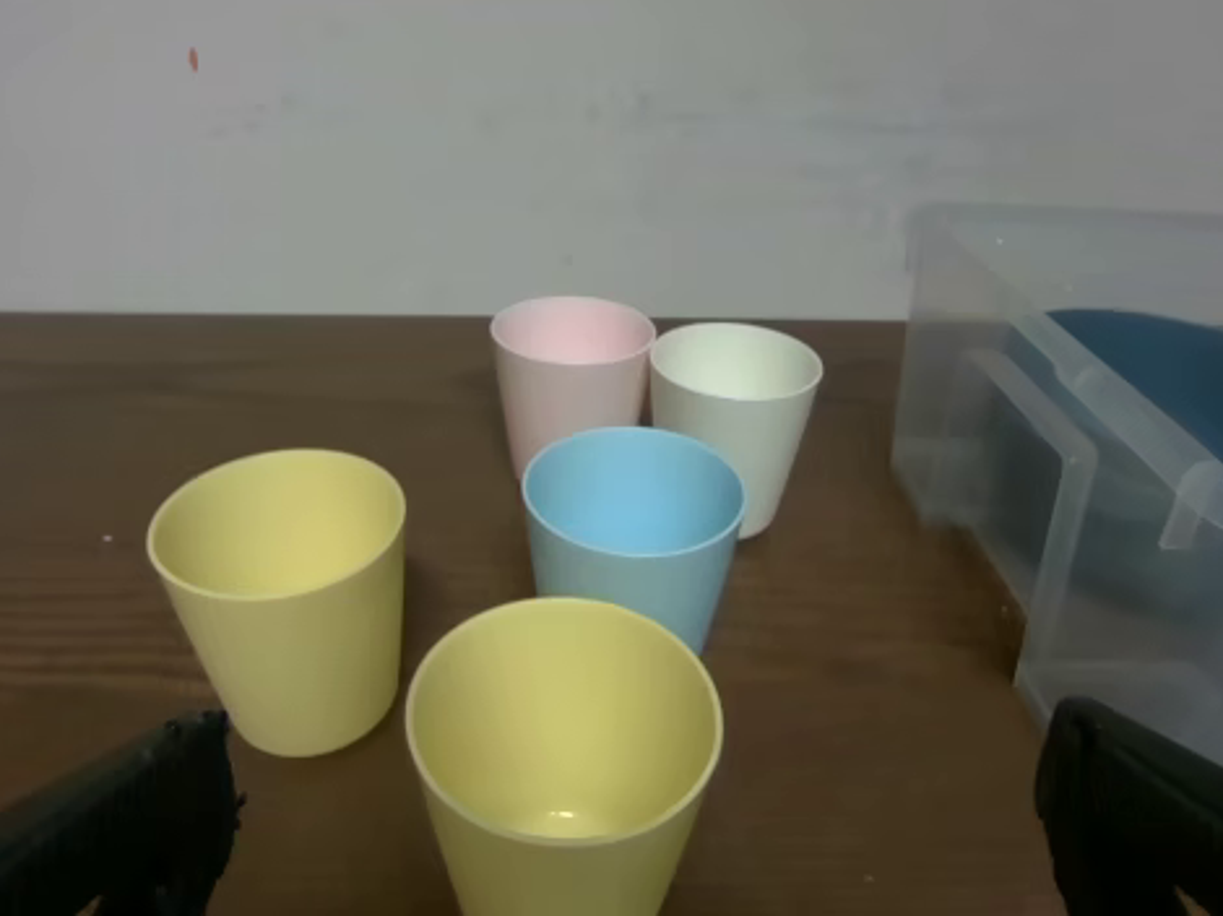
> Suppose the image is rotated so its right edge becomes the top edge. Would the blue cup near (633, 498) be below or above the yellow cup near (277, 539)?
above
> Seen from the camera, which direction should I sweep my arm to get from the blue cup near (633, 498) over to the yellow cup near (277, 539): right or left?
left
